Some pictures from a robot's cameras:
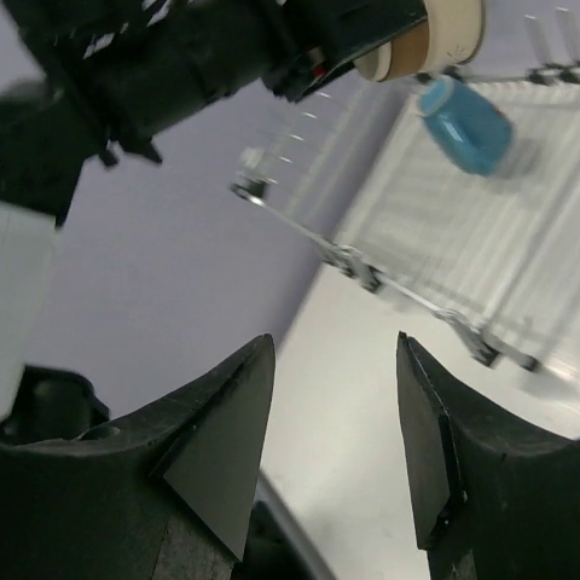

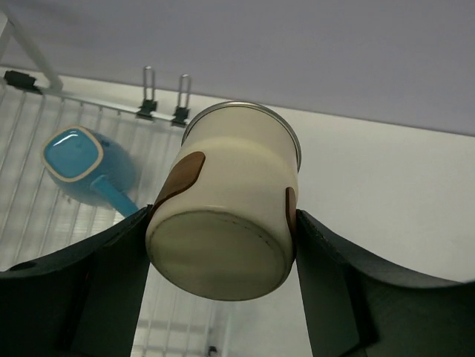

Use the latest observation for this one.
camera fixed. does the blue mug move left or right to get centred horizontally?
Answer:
right
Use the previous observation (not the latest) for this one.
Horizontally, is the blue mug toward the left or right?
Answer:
right
